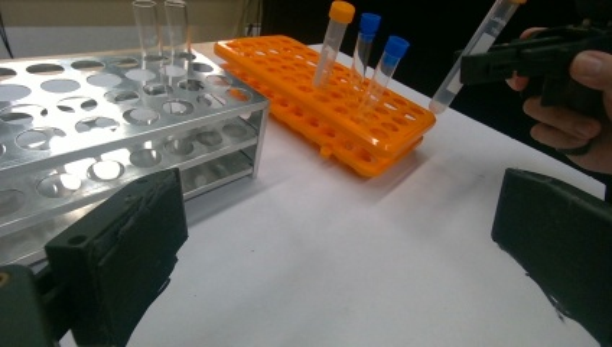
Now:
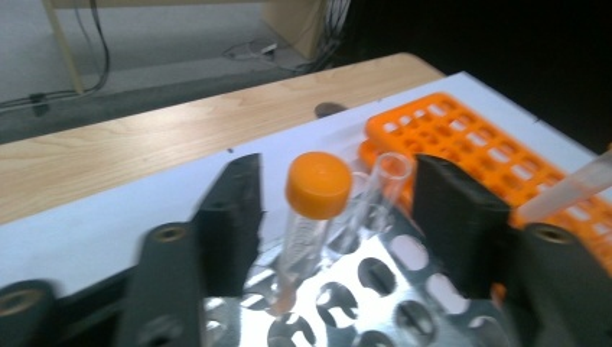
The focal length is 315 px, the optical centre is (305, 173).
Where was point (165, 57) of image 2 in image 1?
hidden
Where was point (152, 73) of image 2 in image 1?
hidden
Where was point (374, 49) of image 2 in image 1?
hidden
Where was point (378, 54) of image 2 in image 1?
hidden
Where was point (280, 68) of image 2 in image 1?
hidden
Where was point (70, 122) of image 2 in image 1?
out of view
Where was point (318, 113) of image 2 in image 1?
hidden
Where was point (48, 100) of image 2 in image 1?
out of view
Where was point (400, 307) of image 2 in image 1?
[185, 81]
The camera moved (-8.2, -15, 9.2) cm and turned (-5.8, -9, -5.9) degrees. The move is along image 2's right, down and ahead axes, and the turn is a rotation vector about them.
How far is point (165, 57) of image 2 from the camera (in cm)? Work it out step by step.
Same point in image 1: hidden, so can't triangulate
Depth by eye ≈ 159.4 cm
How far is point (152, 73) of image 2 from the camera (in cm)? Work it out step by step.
Same point in image 1: hidden, so can't triangulate
Depth by eye ≈ 148.5 cm
